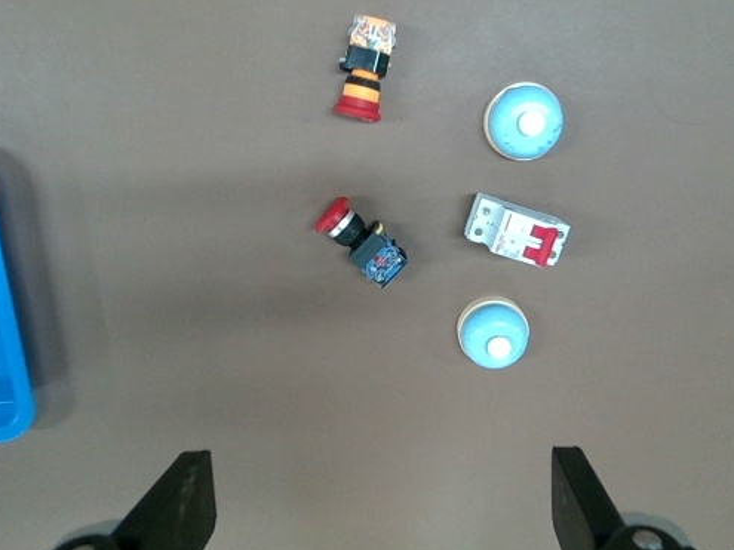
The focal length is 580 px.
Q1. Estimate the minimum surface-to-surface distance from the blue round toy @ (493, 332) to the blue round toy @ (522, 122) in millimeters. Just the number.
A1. 123

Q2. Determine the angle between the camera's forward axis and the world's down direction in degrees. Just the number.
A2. 17

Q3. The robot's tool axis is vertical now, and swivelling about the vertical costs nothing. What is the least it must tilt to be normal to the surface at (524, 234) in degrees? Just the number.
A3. 6

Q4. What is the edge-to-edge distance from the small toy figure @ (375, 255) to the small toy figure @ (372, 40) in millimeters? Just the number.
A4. 64

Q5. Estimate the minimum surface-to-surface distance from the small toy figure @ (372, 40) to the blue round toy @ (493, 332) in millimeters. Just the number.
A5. 177

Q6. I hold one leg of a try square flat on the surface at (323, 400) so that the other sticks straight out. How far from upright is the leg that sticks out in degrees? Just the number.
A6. 0

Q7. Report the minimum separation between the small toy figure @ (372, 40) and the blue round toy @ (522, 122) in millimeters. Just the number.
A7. 83

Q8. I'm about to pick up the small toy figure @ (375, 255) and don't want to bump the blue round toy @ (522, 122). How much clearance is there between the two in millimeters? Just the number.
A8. 111

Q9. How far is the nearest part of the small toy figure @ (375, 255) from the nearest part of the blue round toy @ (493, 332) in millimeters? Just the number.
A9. 69

